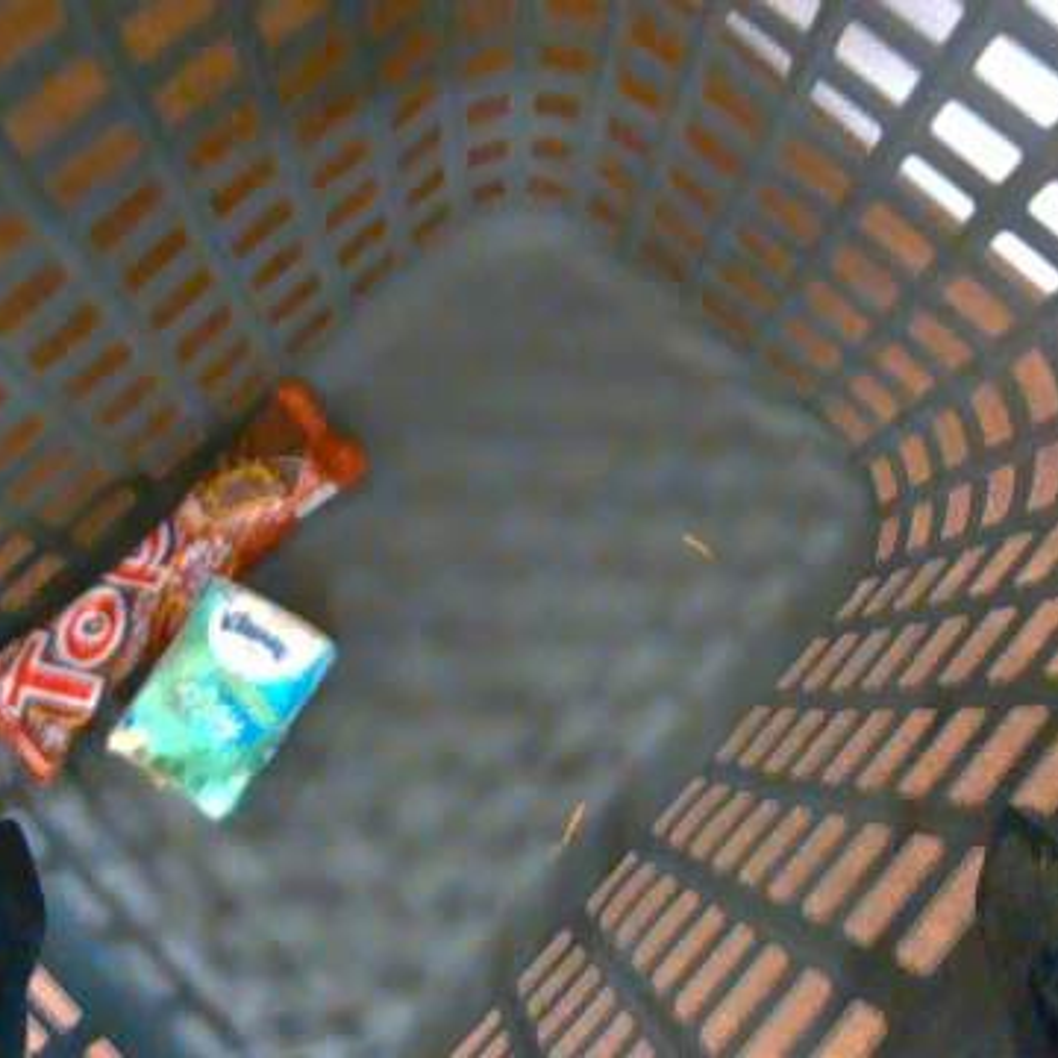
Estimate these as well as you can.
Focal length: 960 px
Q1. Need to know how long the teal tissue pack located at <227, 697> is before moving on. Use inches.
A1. around 3.0 inches

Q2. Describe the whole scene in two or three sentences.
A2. The camera looks down into a gray basket with slotted sides, and an orange-brown surface shows through many of the openings. A wrapped snack and a small teal and white packet lie together on the left side. The rest of the basket floor is mostly bare, apart from a couple of thin yellowish bits.

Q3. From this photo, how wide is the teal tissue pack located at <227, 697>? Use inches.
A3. around 2.1 inches

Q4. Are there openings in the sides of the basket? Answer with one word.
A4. Yes

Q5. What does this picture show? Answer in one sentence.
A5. It shows the inside of a gray plastic basket holding a snack in a red and brown wrapper and a small teal pack of tissues.

